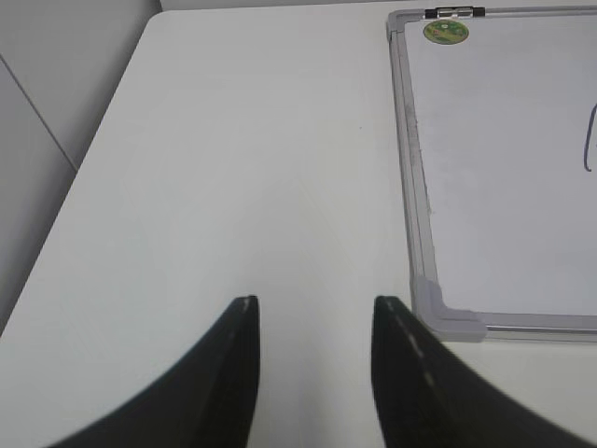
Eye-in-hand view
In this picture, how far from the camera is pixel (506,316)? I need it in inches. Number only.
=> 13.4
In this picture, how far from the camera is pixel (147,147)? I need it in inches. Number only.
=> 18.8
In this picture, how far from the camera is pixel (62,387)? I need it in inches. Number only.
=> 12.6
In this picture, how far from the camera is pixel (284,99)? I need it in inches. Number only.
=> 20.7
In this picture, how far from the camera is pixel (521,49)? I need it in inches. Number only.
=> 22.1
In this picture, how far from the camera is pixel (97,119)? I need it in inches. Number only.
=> 21.8
